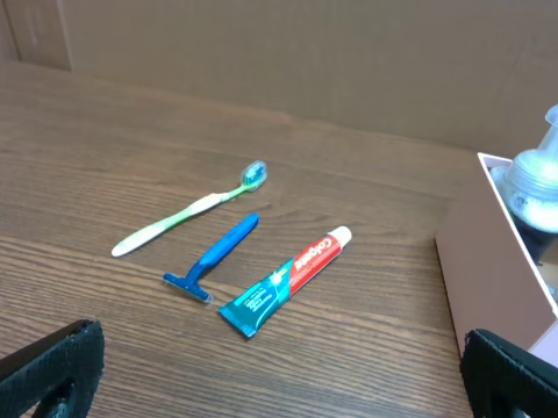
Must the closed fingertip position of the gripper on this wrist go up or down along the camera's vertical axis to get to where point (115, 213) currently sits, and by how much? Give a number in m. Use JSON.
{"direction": "up", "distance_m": 0.030}

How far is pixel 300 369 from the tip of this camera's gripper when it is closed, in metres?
0.180

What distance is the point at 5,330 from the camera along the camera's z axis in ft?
0.823

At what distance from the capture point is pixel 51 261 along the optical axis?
0.304 metres

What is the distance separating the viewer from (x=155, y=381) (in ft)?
0.780

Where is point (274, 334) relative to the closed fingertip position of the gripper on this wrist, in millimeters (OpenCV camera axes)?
(-3, 59, 182)

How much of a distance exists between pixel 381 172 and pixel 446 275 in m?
0.191

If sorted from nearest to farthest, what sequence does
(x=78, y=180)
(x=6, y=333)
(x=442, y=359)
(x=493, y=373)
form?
(x=493, y=373), (x=6, y=333), (x=442, y=359), (x=78, y=180)

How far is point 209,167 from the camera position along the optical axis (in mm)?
450

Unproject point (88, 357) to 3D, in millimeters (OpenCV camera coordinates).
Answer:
(-46, 36, 90)

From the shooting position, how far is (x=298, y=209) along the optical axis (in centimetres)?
40.6

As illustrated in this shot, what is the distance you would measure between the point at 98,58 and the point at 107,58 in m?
0.017

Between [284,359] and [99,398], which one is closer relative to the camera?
[99,398]

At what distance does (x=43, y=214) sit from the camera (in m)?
0.348

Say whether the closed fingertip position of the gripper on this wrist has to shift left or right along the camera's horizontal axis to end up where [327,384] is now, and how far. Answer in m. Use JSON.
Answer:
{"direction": "right", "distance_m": 0.033}

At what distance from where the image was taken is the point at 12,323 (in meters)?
0.256

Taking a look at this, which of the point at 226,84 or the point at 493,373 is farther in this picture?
the point at 226,84

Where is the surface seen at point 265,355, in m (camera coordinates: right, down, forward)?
(-0.009, 0.102, 0.262)

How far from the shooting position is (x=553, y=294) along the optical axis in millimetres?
350

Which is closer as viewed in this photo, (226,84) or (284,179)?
(284,179)

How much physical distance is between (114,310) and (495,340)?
26.0cm

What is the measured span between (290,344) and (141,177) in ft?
0.827

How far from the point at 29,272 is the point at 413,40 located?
52.3cm

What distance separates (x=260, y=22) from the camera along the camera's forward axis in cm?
53.7

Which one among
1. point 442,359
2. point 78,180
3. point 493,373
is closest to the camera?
point 493,373

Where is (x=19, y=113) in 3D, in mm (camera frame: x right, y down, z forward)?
(-343, -127, 496)

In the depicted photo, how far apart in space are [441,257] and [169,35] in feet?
1.619
